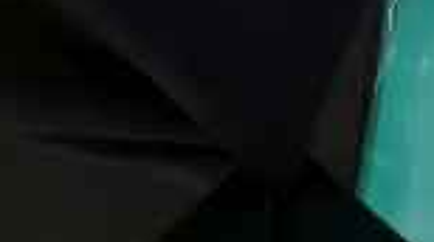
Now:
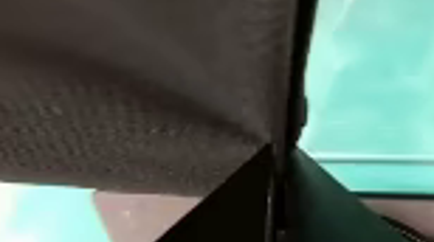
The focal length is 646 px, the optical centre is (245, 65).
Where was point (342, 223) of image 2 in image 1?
on the gripper
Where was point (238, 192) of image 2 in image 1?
on the gripper
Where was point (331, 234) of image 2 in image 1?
on the gripper
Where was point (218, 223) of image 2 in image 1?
on the gripper
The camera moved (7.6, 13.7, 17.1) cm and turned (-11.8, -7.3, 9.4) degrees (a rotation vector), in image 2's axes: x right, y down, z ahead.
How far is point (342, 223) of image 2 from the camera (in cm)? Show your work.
Same point in image 1: it moves with the camera, so can't triangulate
Depth ~ 11.7 cm
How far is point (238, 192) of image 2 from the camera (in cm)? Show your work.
Same point in image 1: it moves with the camera, so can't triangulate
Depth ~ 13.2 cm
